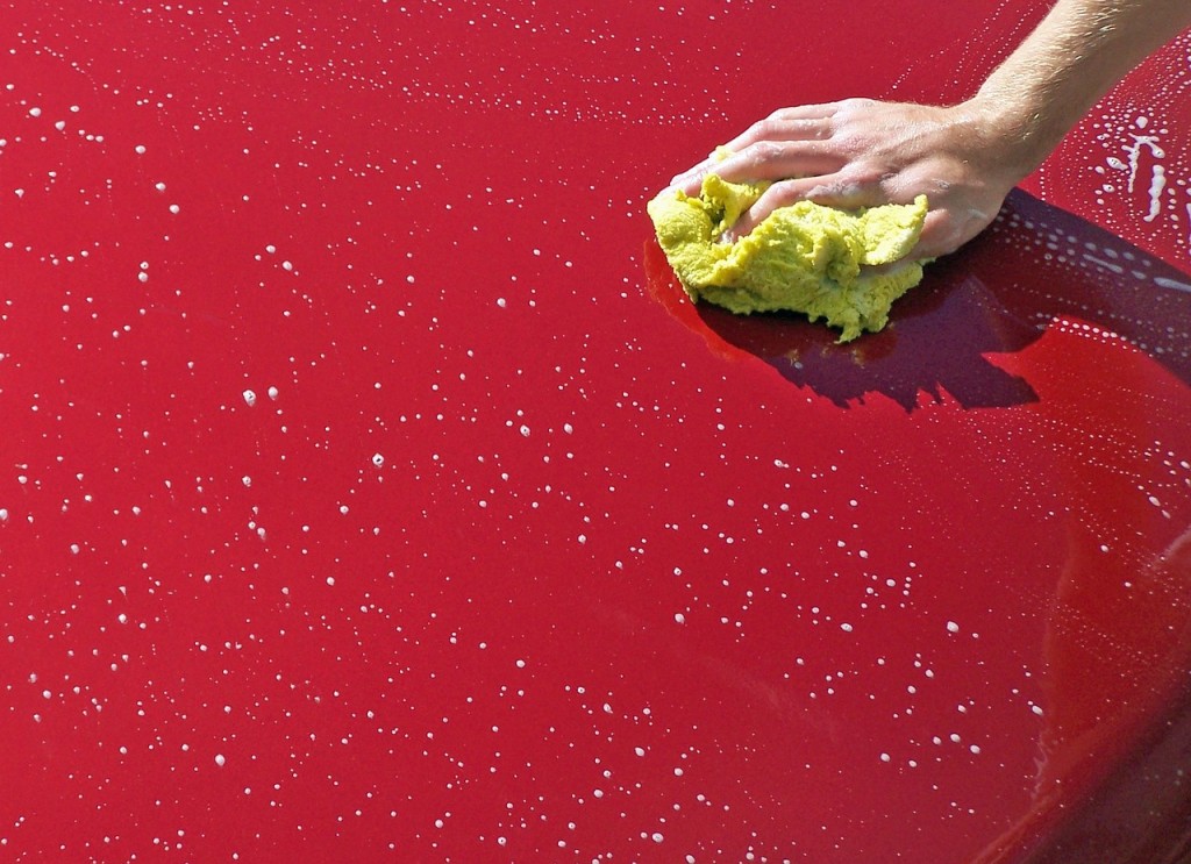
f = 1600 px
How far away does the soapy sponge sit from the point where this was shot?
[a] 137cm
[b] 44cm
[c] 25cm
[d] 78cm

d

